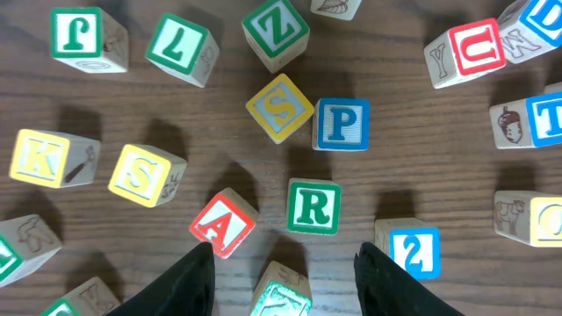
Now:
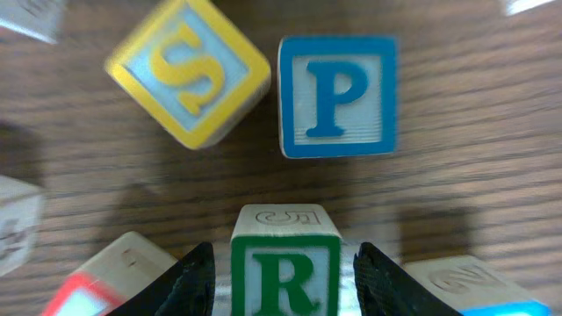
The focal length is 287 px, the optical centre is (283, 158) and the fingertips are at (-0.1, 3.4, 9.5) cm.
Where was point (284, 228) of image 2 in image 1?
[314, 181]
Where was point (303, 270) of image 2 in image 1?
[322, 201]
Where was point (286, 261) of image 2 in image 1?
[314, 195]
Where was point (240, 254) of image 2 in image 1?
[294, 190]
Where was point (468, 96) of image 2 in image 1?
[412, 129]
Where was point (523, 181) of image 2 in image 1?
[444, 177]
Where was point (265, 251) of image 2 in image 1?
[305, 189]
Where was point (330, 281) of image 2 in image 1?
[334, 207]
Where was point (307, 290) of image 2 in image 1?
[324, 210]
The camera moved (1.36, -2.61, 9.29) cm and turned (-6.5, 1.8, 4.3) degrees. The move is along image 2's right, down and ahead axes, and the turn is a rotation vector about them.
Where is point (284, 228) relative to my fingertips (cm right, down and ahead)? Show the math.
Same point in image 1: (314, 181)
Lens distortion: small
With the camera's turn undone = (314, 181) rotated by (6.5, -1.8, -4.3) degrees = (305, 146)
Shift in y = 146 - 228 = -82 px
Pixels from centre = 146 - 158 = -12 px
Depth = (focal length · move down - pixels from centre · move ahead) / shift = (287 · (-2.61) - (-12) · 9.29) / (-82) = (-749.07 - (-111.48)) / (-82) = -637.59 / (-82) = 7.8 cm
Right of the camera = (x - centre x) · depth / focal length = (284 - 283) · 7.8 / 287 = 0.0 cm
Down from the camera = (y - centre y) · depth / focal length = (228 - 158) · 7.8 / 287 = 1.9 cm
Offset = (right, down, depth) - fingertips = (0.0, 1.9, 7.8) - (-0.1, 3.4, 9.5) = (0.1, -1.5, -1.7) cm
Between the fingers? no
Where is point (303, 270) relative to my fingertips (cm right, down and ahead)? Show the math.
Same point in image 1: (322, 201)
Lens distortion: small
With the camera's turn undone = (322, 201) rotated by (6.5, -1.8, -4.3) degrees = (314, 165)
Shift in y = 165 - 270 = -105 px
Pixels from centre = 165 - 158 = 7 px
Depth = (focal length · move down - pixels from centre · move ahead) / shift = (287 · (-2.61) - 7 · 9.29) / (-105) = (-749.07 - 65.03) / (-105) = -814.1 / (-105) = 7.8 cm
Right of the camera = (x - centre x) · depth / focal length = (303 - 283) · 7.8 / 287 = 0.5 cm
Down from the camera = (y - centre y) · depth / focal length = (270 - 158) · 7.8 / 287 = 3.0 cm
Offset = (right, down, depth) - fingertips = (0.5, 3.0, 7.8) - (-0.1, 3.4, 9.5) = (0.6, -0.4, -1.7) cm
Between the fingers? maybe
